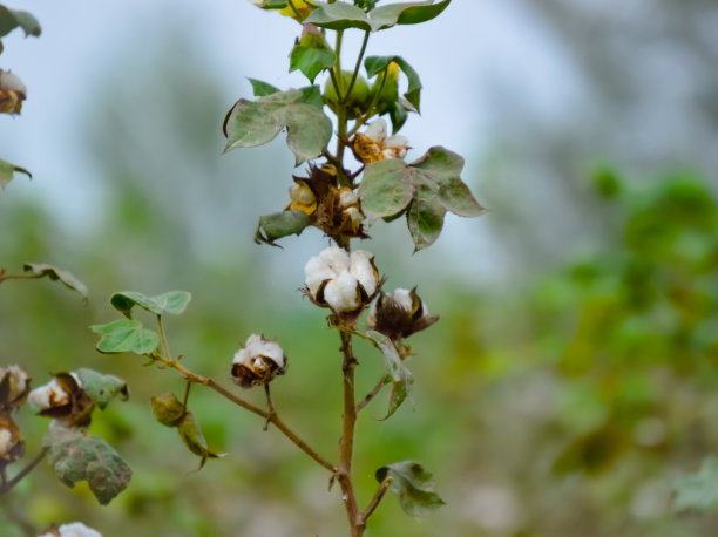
Looking at the picture, what's the actual width of the thin twig at (249,408), in cm?
0.4cm
is the dried flower remnant at (327,203) thinner than 3cm across
(A) Yes
(B) No
B
Which object, the dried flower remnant at (327,203) or the thin twig at (249,408), has the longer longest side?
(A) the dried flower remnant
(B) the thin twig
B
How far should the jaws open to grab the seed pod at (341,279)?
(A) 5.8cm
(B) 12.1cm
A
